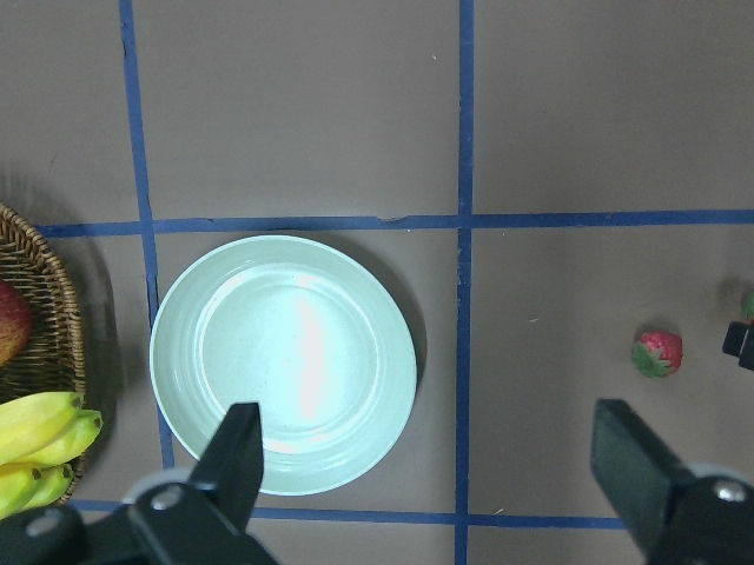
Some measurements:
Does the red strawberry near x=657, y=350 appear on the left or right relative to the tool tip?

Right

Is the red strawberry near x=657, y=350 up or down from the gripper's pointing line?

Down

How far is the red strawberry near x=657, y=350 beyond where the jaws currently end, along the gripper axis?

214 mm

